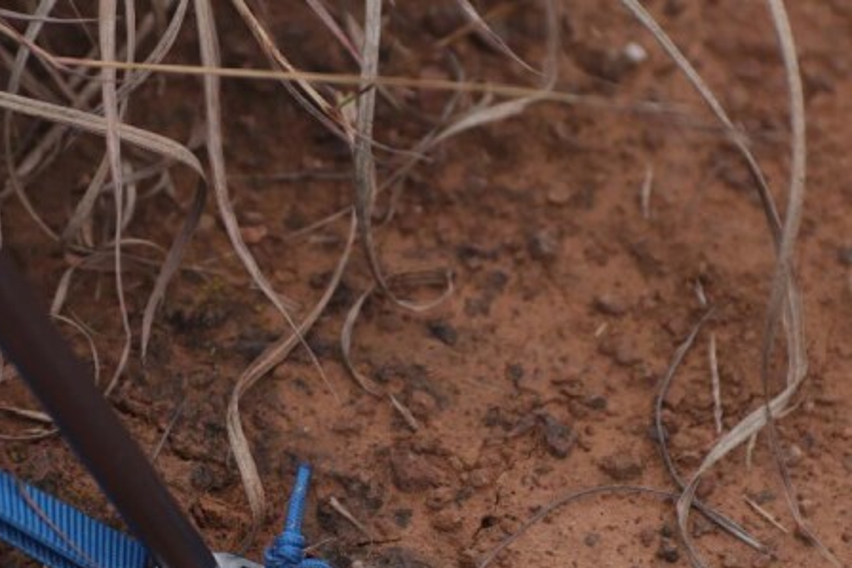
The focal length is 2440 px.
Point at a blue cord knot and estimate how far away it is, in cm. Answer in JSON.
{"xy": [297, 561], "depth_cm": 46.9}
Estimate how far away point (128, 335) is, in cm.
51.8
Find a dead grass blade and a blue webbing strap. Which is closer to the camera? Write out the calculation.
Dead grass blade: at (263, 369), depth ≈ 51.9 cm
Blue webbing strap: at (21, 513), depth ≈ 45.9 cm
Comparison: 45.9 < 51.9
Closer to the camera: blue webbing strap
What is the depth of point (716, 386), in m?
0.524
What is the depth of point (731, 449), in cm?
50.9
